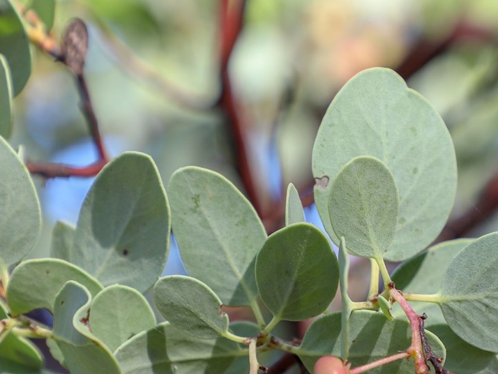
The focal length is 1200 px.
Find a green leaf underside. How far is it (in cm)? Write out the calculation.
Position in the image: (394, 144)
Opposite edges: (351, 79), (434, 238)
Size in pixels = √((434 - 351)² + (238 - 79)²) = 179 px
Real size ≈ 2.9 cm
Depth = focal length · real size / size in pixels = 1200 · 2.9 / 179 = 19.4 cm
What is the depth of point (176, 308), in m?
0.188
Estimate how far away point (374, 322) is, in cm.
18.2
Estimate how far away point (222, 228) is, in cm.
19.2
